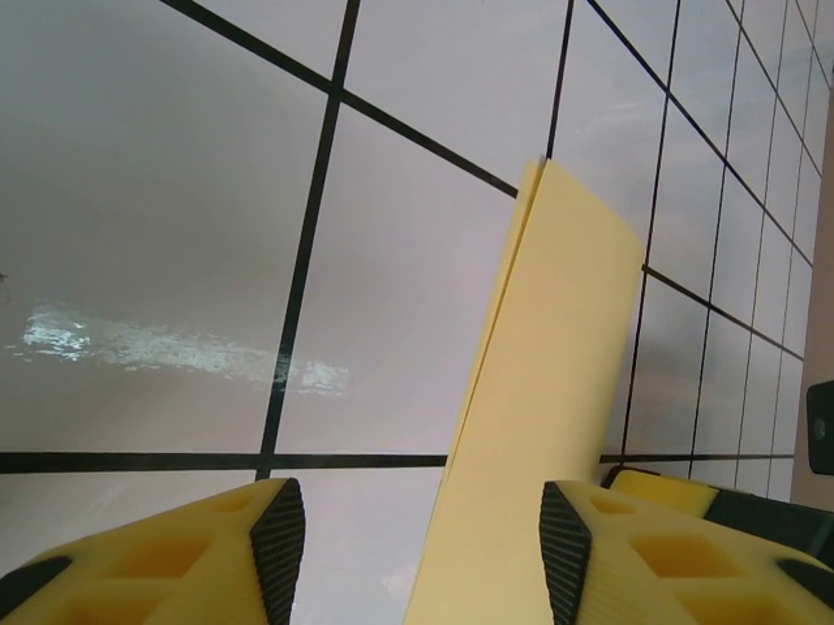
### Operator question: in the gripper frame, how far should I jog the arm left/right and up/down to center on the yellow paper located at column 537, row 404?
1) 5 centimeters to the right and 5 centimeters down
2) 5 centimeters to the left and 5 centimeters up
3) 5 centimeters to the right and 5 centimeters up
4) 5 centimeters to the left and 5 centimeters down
1

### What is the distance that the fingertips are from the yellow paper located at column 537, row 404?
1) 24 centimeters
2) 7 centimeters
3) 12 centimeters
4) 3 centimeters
3

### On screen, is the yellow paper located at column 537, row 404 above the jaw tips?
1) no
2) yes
2

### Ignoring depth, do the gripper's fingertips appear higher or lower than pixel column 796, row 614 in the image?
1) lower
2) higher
2

